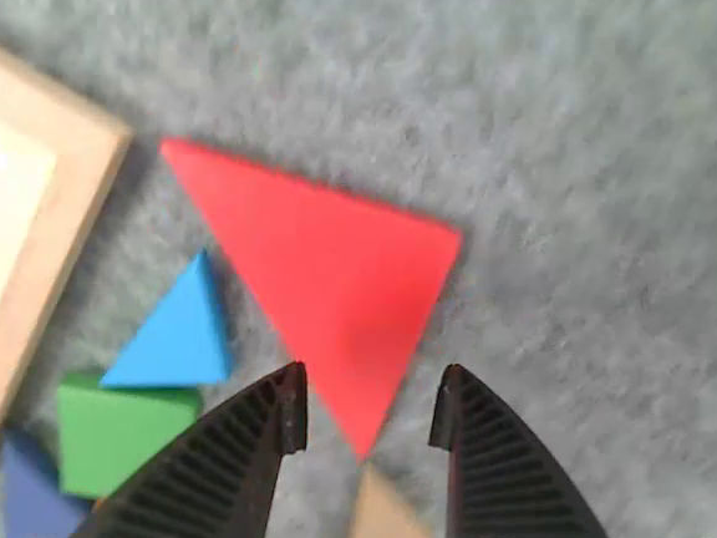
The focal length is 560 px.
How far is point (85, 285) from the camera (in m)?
0.143
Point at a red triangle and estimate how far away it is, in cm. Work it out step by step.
Location: (325, 275)
Edges: (258, 303), (398, 208)
Size in the image = √((398 - 258)² + (303 - 208)²) = 169 px
Physical size ≈ 4.0 cm
Distance from the camera = focal length · physical size / size in the image = 560 · 4.0 / 169 = 13.3 cm
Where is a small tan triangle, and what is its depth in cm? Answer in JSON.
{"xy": [380, 529], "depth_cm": 16.7}
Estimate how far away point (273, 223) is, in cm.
12.8
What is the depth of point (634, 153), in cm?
12.9
